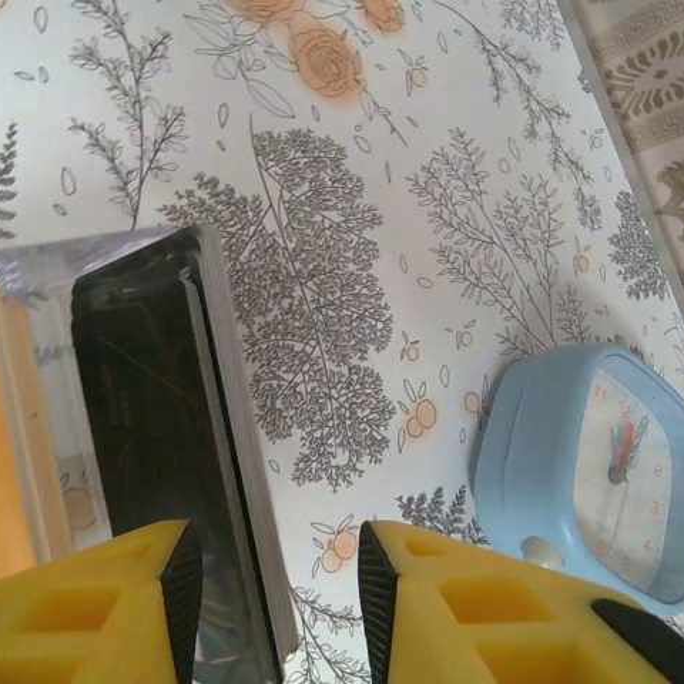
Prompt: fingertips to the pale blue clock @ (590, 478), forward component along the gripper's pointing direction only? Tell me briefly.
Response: Estimated 9.6 centimetres.

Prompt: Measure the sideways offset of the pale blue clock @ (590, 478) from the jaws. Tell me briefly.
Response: For the pale blue clock @ (590, 478): 11.9 centimetres to the right.

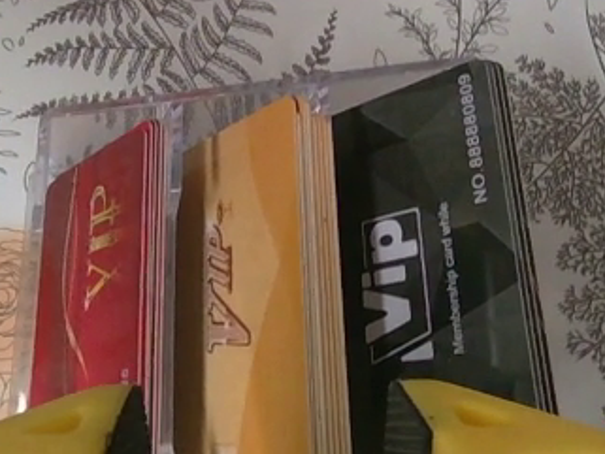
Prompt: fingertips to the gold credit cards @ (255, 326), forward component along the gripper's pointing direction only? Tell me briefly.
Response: Estimated 4.9 centimetres.

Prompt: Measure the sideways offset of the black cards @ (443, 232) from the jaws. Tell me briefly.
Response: For the black cards @ (443, 232): 3.5 centimetres to the right.

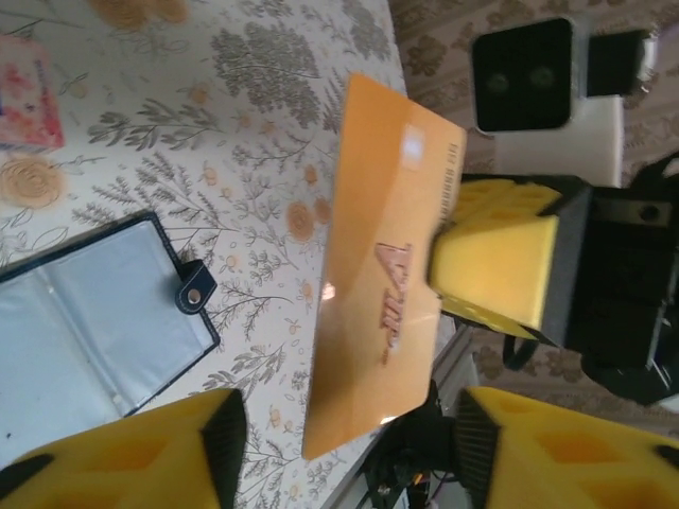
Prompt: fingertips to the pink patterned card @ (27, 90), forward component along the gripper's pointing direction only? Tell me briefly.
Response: Estimated 14.1 centimetres.

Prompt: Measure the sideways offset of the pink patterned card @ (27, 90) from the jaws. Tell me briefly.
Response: For the pink patterned card @ (27, 90): 15.4 centimetres to the left.

